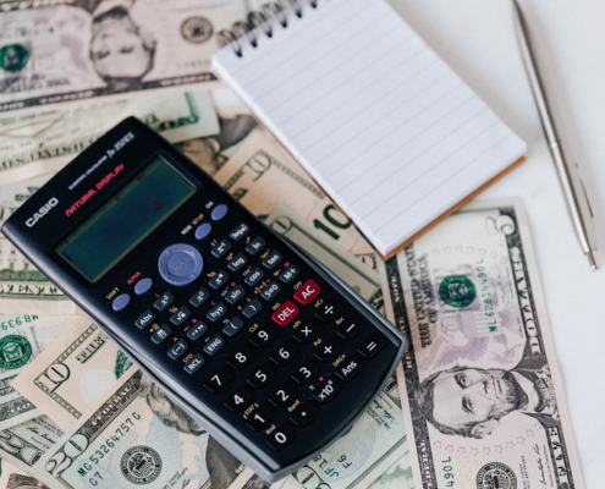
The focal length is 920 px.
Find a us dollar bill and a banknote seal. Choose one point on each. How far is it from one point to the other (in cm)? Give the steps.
Us dollar bill: at (289, 188), depth ~ 45.7 cm
Banknote seal: at (141, 465), depth ~ 41.6 cm
Offset in the image plane ~ 14.4 cm
Depth offset = 45.7 - 41.6 = 4.1 cm
Straight-line distance = sqrt(offset in the image plane**2 + depth offset**2) = sqrt(14.4**2 + 4.1**2) = 15.0 cm
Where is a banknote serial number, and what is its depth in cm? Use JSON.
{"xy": [108, 445], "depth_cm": 42.0}
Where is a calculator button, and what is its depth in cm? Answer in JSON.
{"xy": [180, 264], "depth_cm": 41.3}
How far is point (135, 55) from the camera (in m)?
0.48
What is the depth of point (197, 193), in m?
0.43
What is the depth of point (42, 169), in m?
0.46
